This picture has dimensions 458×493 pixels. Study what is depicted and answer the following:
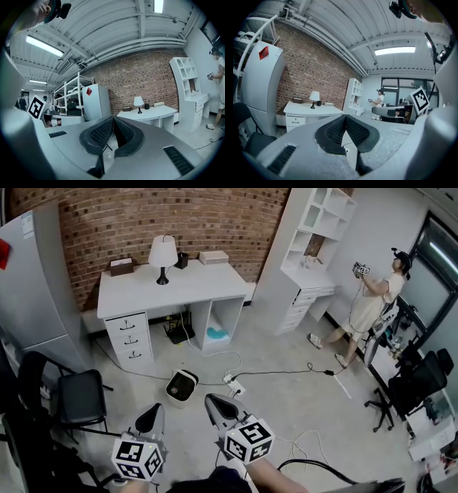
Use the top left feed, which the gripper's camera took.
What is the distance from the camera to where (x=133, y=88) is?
1.439 metres

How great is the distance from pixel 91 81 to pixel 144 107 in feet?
6.268

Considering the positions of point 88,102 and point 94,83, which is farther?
point 94,83

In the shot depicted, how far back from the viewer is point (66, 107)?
1.535m

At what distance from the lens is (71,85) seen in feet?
5.616

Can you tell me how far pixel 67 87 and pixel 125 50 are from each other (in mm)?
2565

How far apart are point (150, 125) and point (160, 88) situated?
1670mm

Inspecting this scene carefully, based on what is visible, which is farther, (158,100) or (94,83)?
(94,83)

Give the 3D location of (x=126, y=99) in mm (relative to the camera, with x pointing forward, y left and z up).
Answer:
(1484, -364, -280)

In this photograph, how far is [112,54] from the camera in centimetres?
148.0

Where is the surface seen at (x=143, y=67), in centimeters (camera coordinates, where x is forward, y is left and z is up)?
(137.5, -85.5, 65.1)

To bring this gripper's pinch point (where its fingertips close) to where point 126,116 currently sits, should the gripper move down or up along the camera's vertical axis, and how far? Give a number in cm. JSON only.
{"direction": "down", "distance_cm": 49.1}

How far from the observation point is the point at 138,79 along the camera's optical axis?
1.407 metres

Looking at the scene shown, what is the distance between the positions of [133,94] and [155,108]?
0.671m

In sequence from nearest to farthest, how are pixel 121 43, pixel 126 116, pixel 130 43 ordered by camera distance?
1. pixel 126 116
2. pixel 130 43
3. pixel 121 43

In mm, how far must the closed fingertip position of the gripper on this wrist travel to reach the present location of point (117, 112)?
1565

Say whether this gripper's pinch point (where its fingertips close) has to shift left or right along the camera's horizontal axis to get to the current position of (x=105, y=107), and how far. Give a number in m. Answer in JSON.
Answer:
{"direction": "left", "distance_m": 0.199}

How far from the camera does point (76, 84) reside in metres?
1.805

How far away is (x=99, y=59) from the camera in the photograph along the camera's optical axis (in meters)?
1.618

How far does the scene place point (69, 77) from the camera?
2.415 m

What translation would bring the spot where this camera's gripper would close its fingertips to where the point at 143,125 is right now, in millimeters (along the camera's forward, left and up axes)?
(-41, -53, -1)

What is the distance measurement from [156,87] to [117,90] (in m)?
1.119

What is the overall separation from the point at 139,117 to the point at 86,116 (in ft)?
4.005

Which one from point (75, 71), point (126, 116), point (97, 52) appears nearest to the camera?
point (126, 116)

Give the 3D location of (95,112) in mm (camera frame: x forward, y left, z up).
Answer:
(1092, 403, -497)

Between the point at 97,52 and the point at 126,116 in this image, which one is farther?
the point at 97,52

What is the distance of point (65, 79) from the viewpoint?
252.6cm
